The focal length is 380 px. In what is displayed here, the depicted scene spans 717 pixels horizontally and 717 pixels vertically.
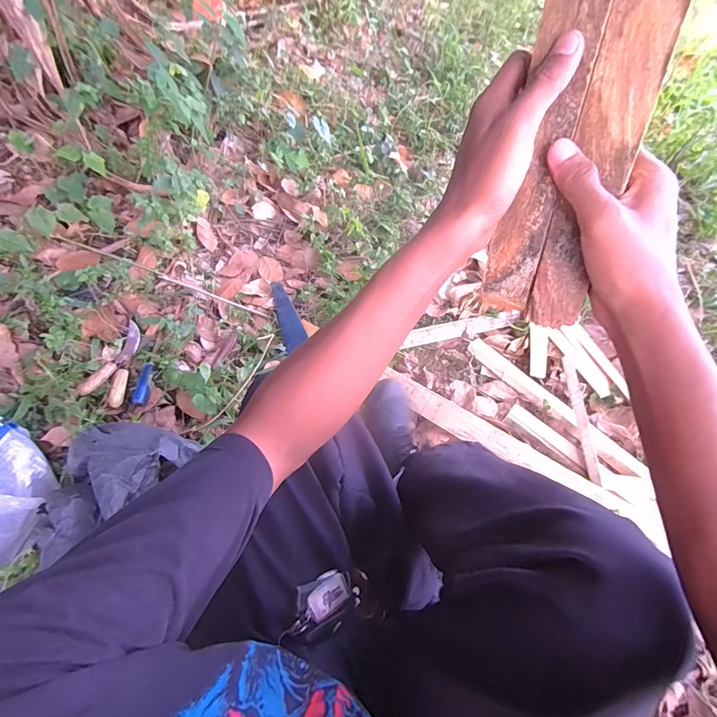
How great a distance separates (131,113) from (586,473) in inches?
60.35

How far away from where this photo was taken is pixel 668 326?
225 mm

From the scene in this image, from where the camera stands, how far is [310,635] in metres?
0.45

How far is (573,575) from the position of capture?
0.904 feet

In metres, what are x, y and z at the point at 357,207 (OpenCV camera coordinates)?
(-0.002, -0.507, 1.263)

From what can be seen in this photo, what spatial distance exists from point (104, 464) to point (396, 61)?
218.7cm

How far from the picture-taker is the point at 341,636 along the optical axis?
470 mm

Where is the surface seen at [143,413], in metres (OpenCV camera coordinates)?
(-0.441, 0.112, 0.788)

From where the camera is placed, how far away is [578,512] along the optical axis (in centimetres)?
31.7

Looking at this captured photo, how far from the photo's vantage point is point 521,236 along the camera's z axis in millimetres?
280

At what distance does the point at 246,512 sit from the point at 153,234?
890 mm

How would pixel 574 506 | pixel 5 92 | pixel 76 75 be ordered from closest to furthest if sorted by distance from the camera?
pixel 574 506
pixel 76 75
pixel 5 92

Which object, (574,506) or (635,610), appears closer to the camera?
(635,610)

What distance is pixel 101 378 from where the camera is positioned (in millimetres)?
819

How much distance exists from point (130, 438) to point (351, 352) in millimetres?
527

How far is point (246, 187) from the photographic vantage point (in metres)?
1.18

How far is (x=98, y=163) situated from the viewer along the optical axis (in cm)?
90.1

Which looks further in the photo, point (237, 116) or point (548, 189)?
point (237, 116)

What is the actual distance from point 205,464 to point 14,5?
117.7cm

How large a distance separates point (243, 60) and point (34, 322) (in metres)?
0.93

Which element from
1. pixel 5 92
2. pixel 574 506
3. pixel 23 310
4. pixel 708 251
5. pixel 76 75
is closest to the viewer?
pixel 574 506

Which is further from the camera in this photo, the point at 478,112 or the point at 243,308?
the point at 243,308

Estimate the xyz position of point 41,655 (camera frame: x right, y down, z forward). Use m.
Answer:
(-0.155, 0.145, 0.188)
